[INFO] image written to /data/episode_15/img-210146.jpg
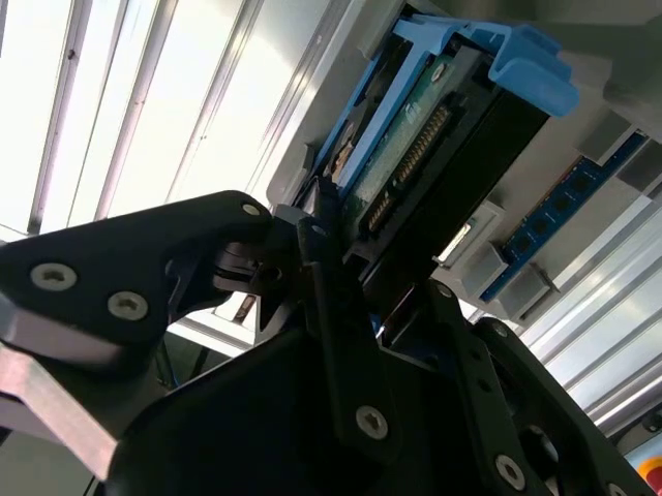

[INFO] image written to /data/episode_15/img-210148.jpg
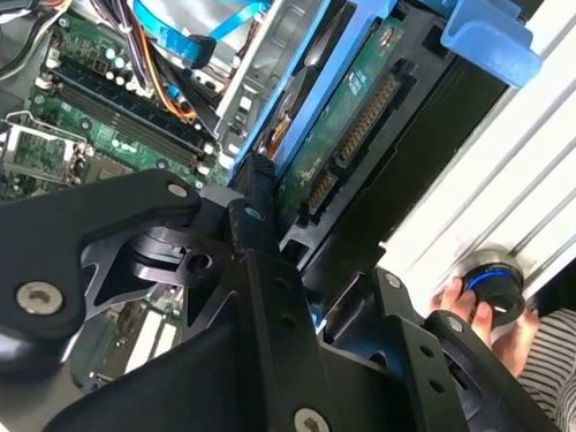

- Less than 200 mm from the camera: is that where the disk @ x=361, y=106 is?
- yes
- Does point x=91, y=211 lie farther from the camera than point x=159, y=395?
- yes
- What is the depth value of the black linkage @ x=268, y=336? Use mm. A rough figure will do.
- It's roughly 74 mm from the lens.
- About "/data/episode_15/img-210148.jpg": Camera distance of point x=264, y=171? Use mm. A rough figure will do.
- That's 153 mm.
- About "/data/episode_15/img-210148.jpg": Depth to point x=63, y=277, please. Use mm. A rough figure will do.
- It's roughly 70 mm from the lens.
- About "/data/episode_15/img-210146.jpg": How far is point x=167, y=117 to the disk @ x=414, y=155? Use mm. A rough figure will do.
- Straight line: 194 mm.
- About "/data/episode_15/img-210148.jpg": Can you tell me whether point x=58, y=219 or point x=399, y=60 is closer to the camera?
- Point x=58, y=219.
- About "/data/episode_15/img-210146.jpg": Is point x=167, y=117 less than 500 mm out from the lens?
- yes
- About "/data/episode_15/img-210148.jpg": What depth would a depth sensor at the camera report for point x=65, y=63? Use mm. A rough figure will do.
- The depth is 367 mm.
